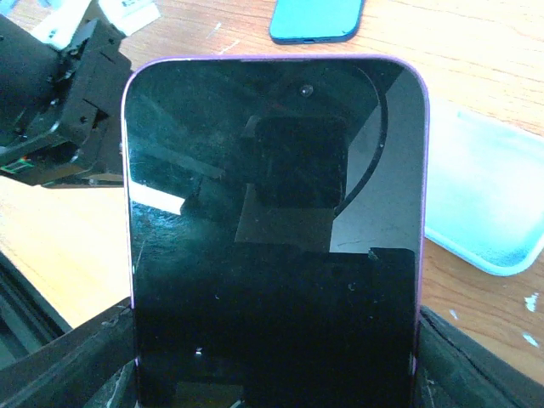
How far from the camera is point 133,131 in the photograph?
7.6cm

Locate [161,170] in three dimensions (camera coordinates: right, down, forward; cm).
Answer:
(-2.5, -0.7, 7.6)

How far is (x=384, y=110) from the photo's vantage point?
2.88 inches

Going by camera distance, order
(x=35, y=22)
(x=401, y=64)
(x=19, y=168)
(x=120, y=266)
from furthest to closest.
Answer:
(x=35, y=22) > (x=120, y=266) > (x=19, y=168) > (x=401, y=64)

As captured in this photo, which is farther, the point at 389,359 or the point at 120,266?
the point at 120,266

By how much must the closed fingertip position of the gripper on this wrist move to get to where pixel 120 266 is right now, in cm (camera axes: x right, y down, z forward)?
(-11.5, 1.6, 15.3)

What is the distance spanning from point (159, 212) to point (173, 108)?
24mm

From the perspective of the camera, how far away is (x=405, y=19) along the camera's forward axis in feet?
0.781

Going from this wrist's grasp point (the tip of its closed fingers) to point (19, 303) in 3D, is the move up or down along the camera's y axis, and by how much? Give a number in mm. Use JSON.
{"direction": "down", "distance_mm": 50}

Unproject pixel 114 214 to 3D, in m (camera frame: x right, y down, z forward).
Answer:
(-0.127, 0.010, 0.267)

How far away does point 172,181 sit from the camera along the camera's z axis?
7.7 cm

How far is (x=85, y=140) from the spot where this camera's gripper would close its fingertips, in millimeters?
119

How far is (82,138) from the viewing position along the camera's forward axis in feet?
0.487

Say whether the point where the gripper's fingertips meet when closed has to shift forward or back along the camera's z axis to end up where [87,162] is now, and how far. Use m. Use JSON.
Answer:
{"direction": "forward", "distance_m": 0.061}

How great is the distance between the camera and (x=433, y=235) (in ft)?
0.591

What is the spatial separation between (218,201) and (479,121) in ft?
0.622

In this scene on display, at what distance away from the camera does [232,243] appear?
0.253 ft

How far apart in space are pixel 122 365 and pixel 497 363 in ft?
0.268

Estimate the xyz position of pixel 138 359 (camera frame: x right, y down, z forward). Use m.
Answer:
(-0.033, 0.039, 0.081)

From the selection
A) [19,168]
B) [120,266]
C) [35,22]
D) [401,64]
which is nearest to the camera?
[401,64]

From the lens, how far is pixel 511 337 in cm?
16.0

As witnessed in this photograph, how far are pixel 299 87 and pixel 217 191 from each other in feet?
0.097

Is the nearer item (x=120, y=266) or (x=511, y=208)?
(x=511, y=208)

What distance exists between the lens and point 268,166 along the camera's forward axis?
0.075 meters

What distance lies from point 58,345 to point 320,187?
0.062 m

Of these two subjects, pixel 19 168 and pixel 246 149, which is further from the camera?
pixel 19 168
